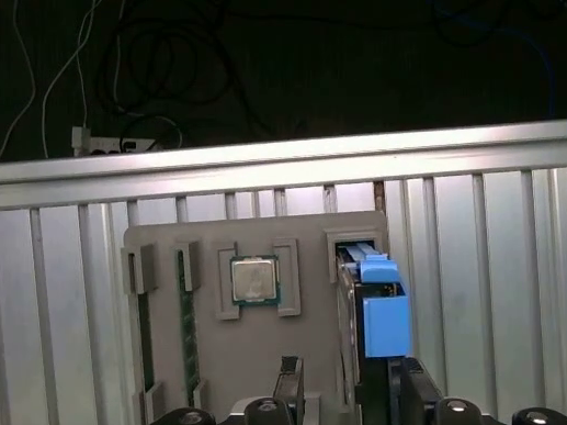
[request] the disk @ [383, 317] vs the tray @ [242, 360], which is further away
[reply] the tray
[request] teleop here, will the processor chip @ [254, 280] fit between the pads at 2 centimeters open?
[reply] no
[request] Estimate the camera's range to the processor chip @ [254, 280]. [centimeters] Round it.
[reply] 33 centimeters
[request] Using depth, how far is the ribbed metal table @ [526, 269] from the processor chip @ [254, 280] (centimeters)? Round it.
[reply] 22 centimeters
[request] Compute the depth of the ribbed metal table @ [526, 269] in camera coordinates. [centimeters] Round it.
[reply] 35 centimeters
